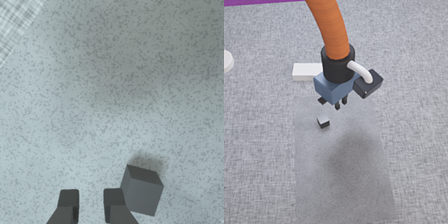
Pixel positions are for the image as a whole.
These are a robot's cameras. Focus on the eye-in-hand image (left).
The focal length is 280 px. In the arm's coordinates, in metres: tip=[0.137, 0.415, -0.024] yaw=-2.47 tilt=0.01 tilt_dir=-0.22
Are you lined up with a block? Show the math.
Block: at (141, 190)
Spot straight below the gripper: (91, 148)
Gap right in the image: about 0.035 m
Gap up in the image: about -0.022 m
Image right, in the arm's axes = (cos(yaw), sin(yaw)) = (cos(-2.47), sin(-2.47)) = (-0.783, -0.622)
Image up, in the arm's axes = (-sin(yaw), cos(yaw)) = (0.622, -0.783)
Move = gap right * image right + gap up * image up = 0.035 * (-0.783, -0.622) + (-0.022) * (0.622, -0.783) = (-0.041, -0.005) m
Goal = tip + move = (0.137, 0.415) + (-0.041, -0.005) = (0.096, 0.410) m
Distance to move = sqrt((-0.041)^2 + (-0.005)^2) = 0.041 m
Lined up (within 0.02 m)? 0.041 >= 0.02, so no
